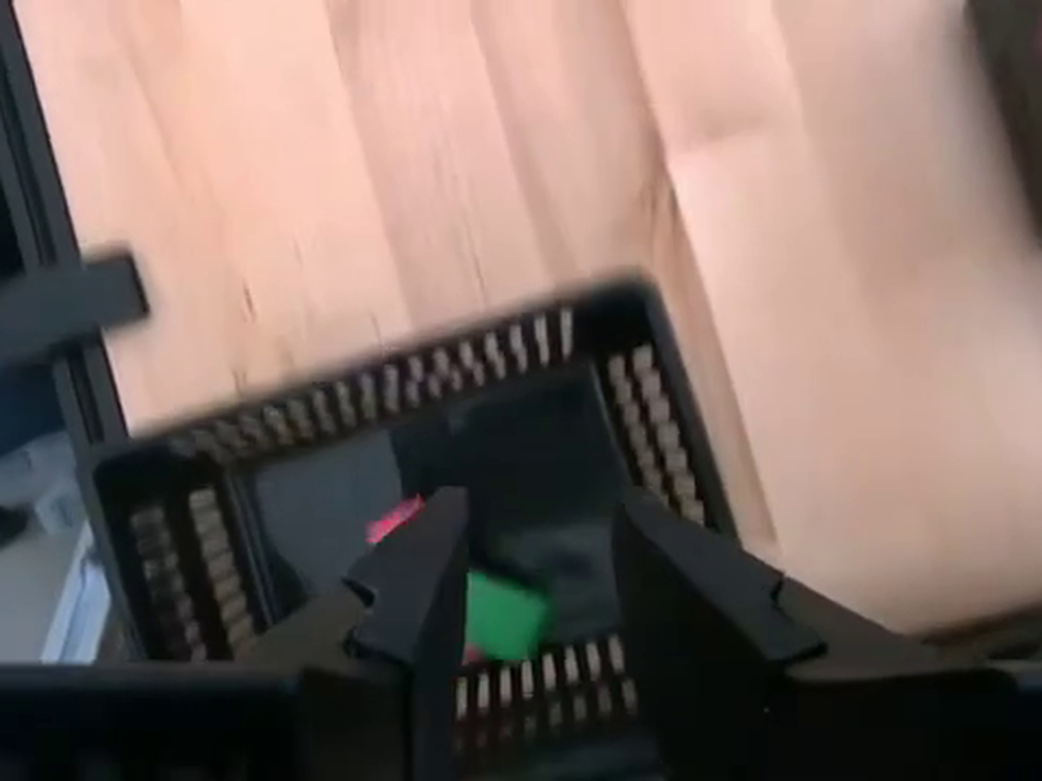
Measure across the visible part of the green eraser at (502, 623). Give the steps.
Physical size ≈ 2.4 cm
Edge pixels: (495, 661), (510, 582)
Size in the image = √((510 − 495)² + (661 − 582)²) = 80 px
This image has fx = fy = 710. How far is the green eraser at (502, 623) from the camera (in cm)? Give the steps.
Depth = focal length × physical size / size in the image = 710 × 2.4 / 80 = 21.3 cm
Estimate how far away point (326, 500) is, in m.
0.224
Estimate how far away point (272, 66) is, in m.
0.228
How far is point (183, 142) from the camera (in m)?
0.230
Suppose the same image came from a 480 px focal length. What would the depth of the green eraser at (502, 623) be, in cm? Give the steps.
Depth = focal length × physical size / size in the image = 480 × 2.4 / 80 = 14.4 cm
